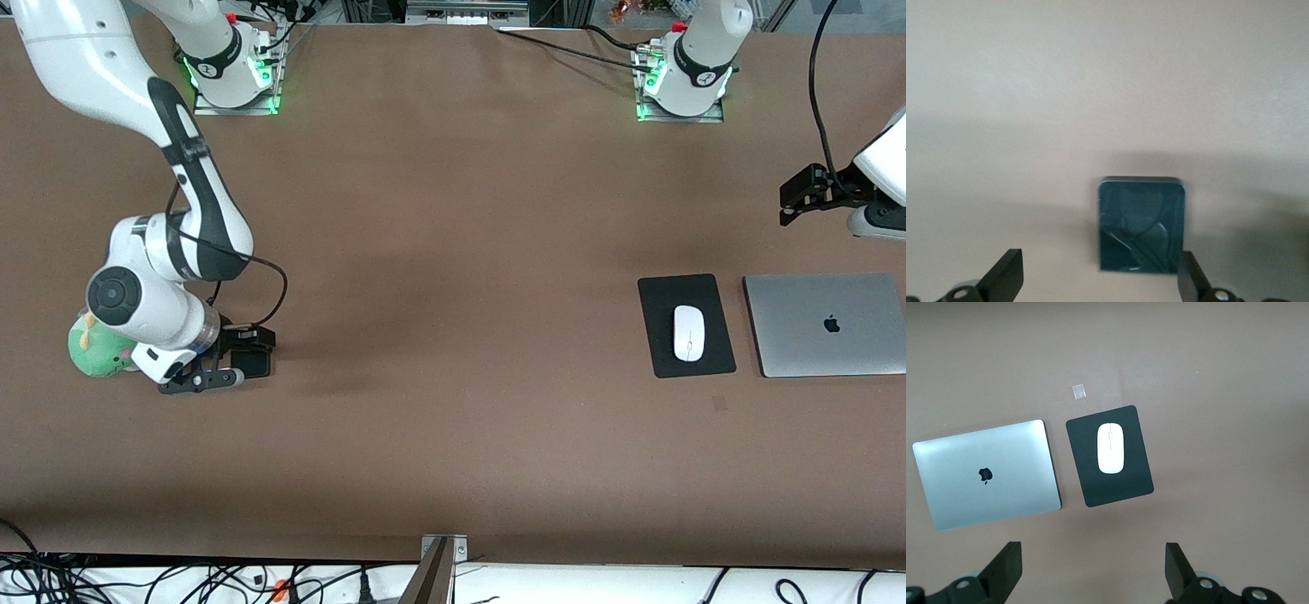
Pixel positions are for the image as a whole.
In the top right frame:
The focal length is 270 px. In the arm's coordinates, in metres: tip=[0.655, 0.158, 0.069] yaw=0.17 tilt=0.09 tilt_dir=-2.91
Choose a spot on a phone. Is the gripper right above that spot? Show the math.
Phone: at (1139, 225)
Going straight down, the gripper lands at: (1113, 222)
Offset right in the picture ~ 0.022 m
Offset up in the picture ~ -0.003 m
Picture right, in the arm's axes = (cos(yaw), sin(yaw)) = (cos(0.17), sin(0.17)) = (0.986, 0.169)
Picture up, in the arm's axes = (-sin(yaw), cos(yaw)) = (-0.169, 0.986)
Move = offset right * picture right + offset up * picture up = 0.022 * (0.986, 0.169) + (-0.003) * (-0.169, 0.986) = (0.022, 0.001) m
New position = tip + move = (0.655, 0.158) + (0.022, 0.001) = (0.677, 0.159) m
Length of the move = sqrt(0.022**2 + 0.001**2) = 0.022 m
Lined up (within 0.02 m)? 0.022 >= 0.02, so no
